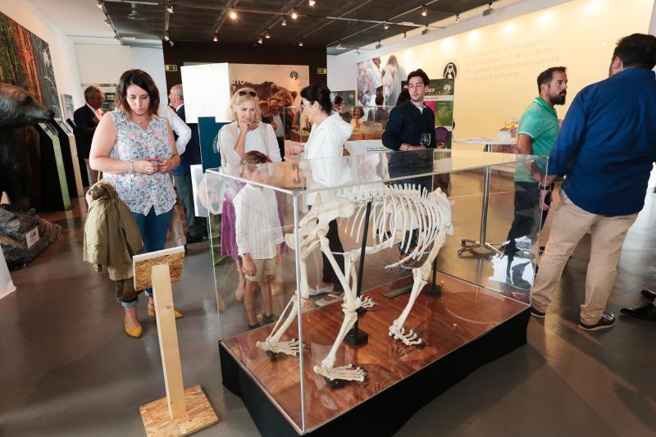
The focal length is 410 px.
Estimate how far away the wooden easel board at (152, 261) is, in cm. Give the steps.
Edges: (132, 272), (183, 261)
Actual span ≈ 23.6 cm
Apparent span = √((183 - 132)² + (272 - 261)²) = 52 px
Distance = focal length · actual span / apparent span = 410 · 23.6 / 52 = 186.1 cm
